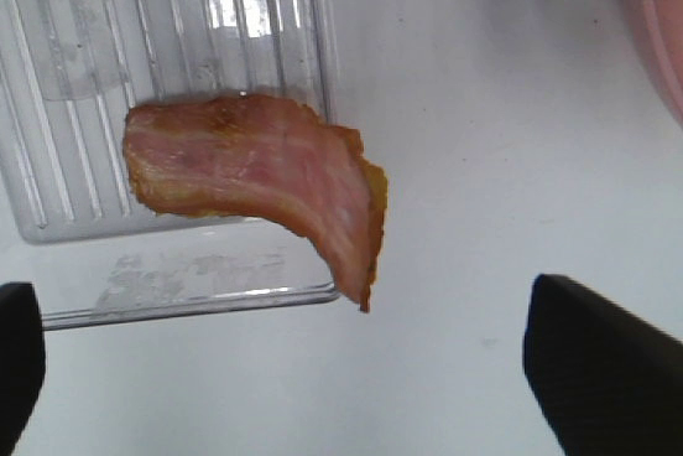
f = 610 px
TCP approach distance the bacon strip at (262, 182) - 99 mm
end effector lateral offset to the bacon strip at (262, 182) - 6 mm to the left
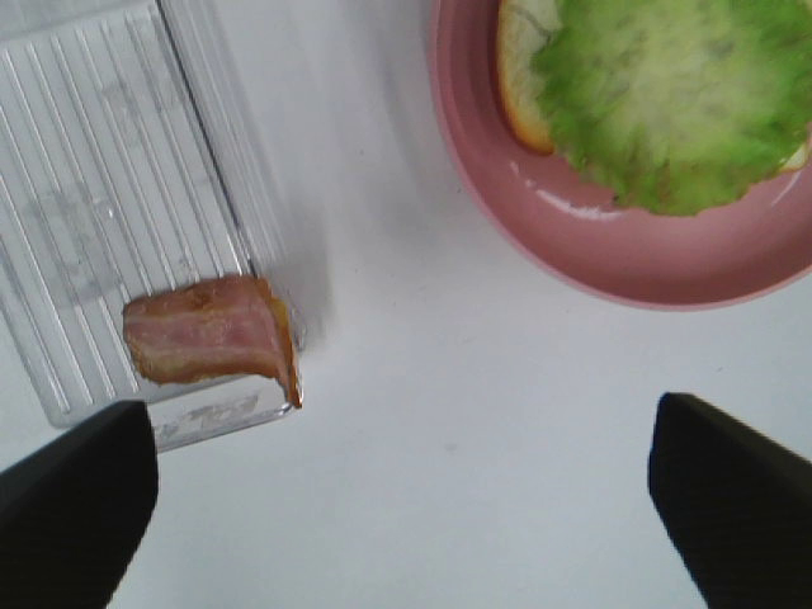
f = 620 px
TCP approach distance the plate at (635, 272) - 160 mm
end effector lateral offset to the plate at (635, 272) - 106 mm to the right
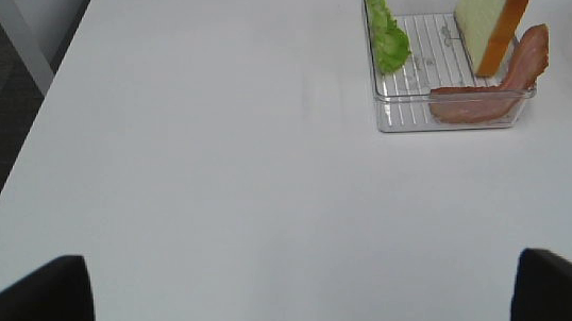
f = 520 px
TCP approach distance the lettuce at (388, 31) - 419 mm
end effector lateral offset to the lettuce at (388, 31) - 91 mm to the right
